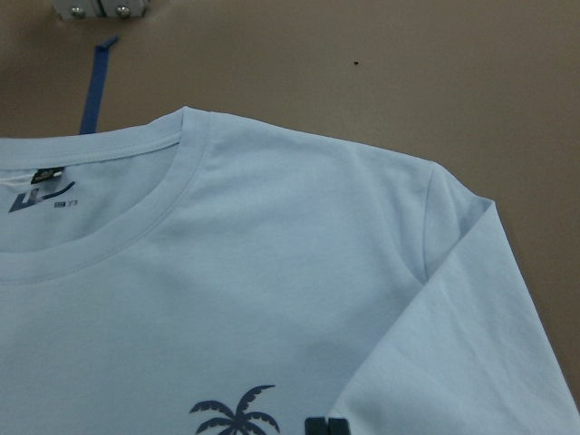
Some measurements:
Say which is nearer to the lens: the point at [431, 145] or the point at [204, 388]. the point at [204, 388]
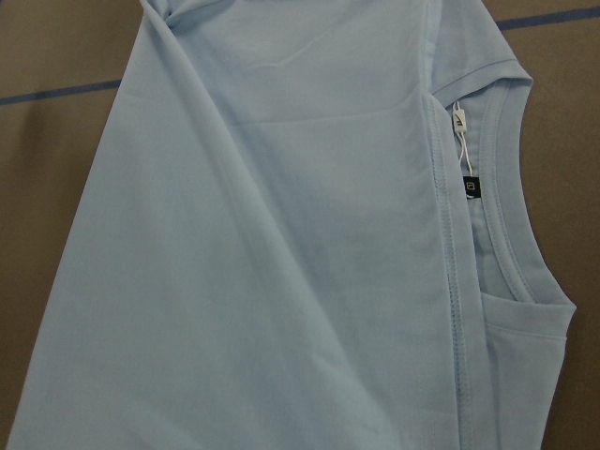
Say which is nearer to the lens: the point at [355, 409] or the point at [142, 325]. the point at [355, 409]
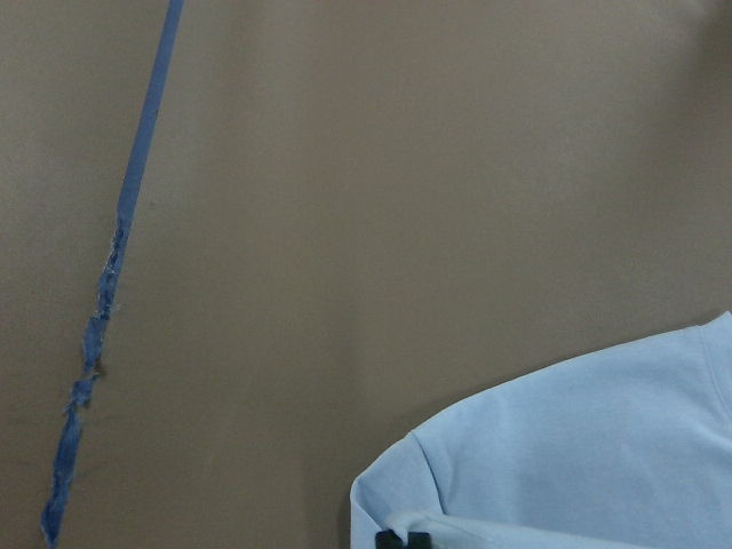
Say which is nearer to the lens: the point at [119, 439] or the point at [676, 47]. the point at [119, 439]
